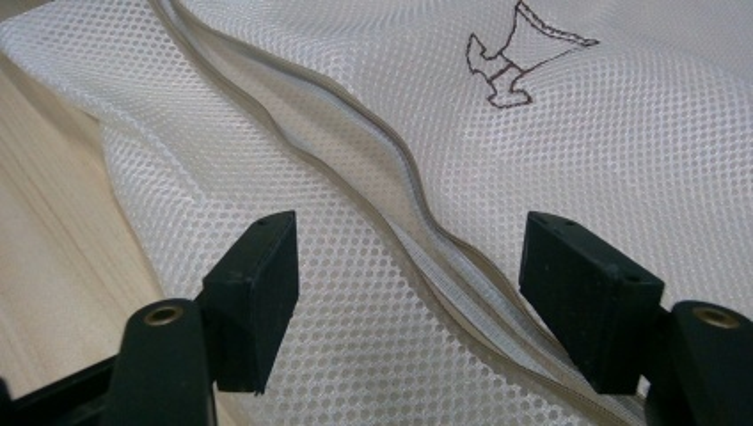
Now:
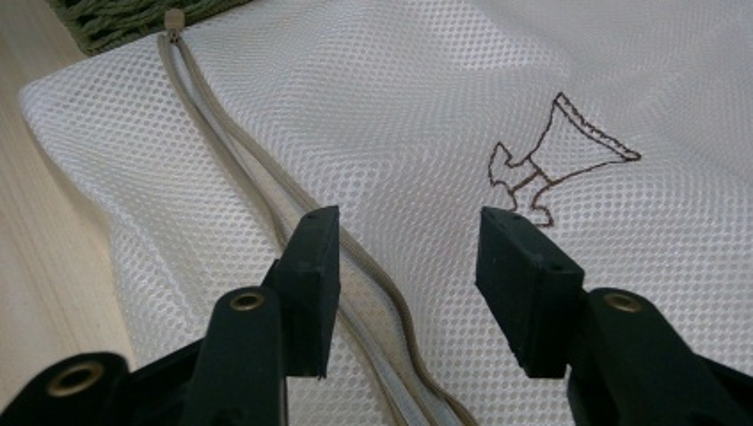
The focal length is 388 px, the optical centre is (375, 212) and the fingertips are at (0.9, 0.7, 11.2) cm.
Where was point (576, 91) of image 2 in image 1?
[533, 1]
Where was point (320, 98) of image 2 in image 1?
[296, 3]
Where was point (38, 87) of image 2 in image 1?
[14, 22]
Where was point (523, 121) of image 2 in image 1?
[491, 20]
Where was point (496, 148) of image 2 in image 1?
[470, 38]
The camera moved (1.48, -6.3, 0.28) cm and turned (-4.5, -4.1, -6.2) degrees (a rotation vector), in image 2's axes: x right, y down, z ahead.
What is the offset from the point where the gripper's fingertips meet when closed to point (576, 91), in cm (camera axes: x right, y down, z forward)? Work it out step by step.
Same point in image 1: (533, 1)
Lens distortion: small
Without the rotation = (533, 1) rotated by (4.5, 4.1, 6.2) degrees = (601, -27)
Disparity in y = -27 - 91 = -118 px
Pixels from centre = -27 - 212 = -239 px
Depth = (focal length * move down - pixels from centre * move ahead) / disparity = (388 * (-6.3) - (-239) * 0.28) / (-118) = (-2444.4 - (-66.92)) / (-118) = -2377.48 / (-118) = 20.1 cm
Right of the camera = (x - centre x) * depth / focal length = (576 - 375) * 20.1 / 388 = 10.4 cm
Down from the camera = (y - centre y) * depth / focal length = (91 - 212) * 20.1 / 388 = -6.3 cm
Offset = (right, down, depth) - fingertips = (10.4, -6.3, 20.1) - (0.9, 0.7, 11.2) = (9.5, -7.0, 8.9) cm
Would closing now pinch that exact spot? no
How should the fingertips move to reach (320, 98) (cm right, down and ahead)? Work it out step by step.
Same point in image 1: (296, 3)
Lens distortion: small
Without the rotation = (296, 3) rotated by (4.5, 4.1, 6.2) degrees = (347, -42)
Disparity in y = -42 - 98 = -140 px
Pixels from centre = -42 - 212 = -254 px
Depth = (focal length * move down - pixels from centre * move ahead) / disparity = (388 * (-6.3) - (-254) * 0.28) / (-140) = (-2444.4 - (-71.12)) / (-140) = -2373.28 / (-140) = 17.0 cm
Right of the camera = (x - centre x) * depth / focal length = (320 - 375) * 17.0 / 388 = -2.4 cm
Down from the camera = (y - centre y) * depth / focal length = (98 - 212) * 17.0 / 388 = -5.0 cm
Offset = (right, down, depth) - fingertips = (-2.4, -5.0, 17.0) - (0.9, 0.7, 11.2) = (-3.3, -5.7, 5.8) cm
Would closing now pinch that exact spot? no
